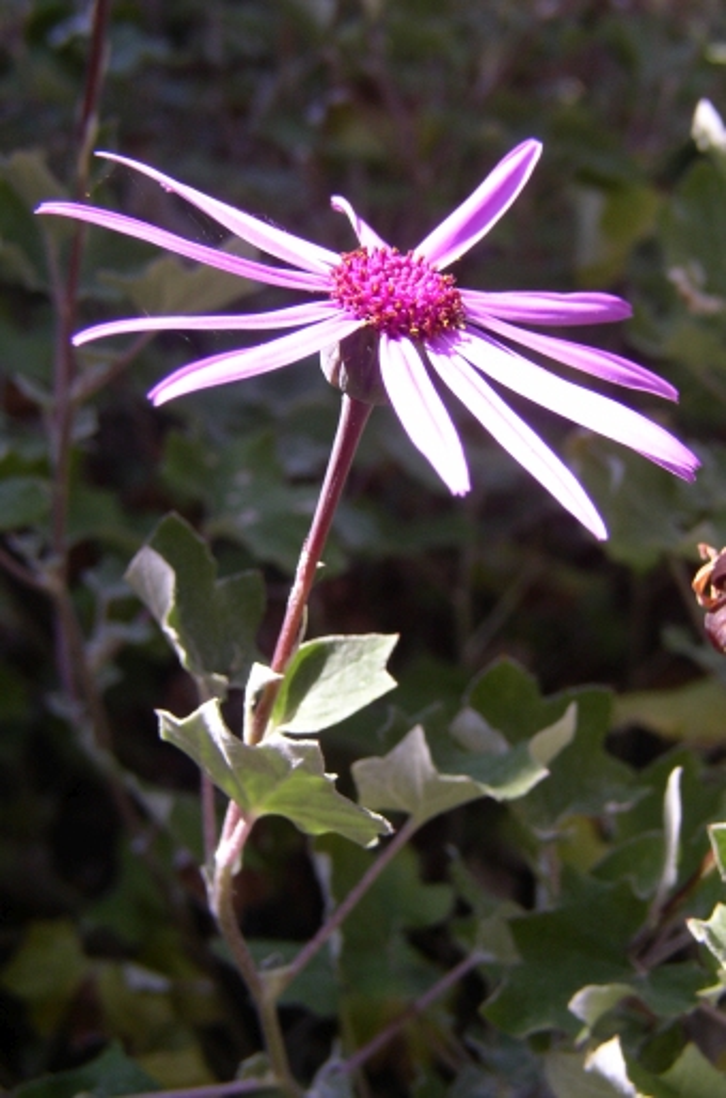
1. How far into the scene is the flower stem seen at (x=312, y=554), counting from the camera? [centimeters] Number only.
12.2
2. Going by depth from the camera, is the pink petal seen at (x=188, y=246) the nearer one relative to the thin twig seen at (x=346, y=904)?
Yep.
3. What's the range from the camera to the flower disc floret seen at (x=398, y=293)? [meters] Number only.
0.133
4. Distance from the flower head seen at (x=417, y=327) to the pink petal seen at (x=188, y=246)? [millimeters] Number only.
18
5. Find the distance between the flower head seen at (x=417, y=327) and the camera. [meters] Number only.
0.130
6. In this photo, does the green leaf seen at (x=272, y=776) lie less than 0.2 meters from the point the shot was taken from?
Yep.
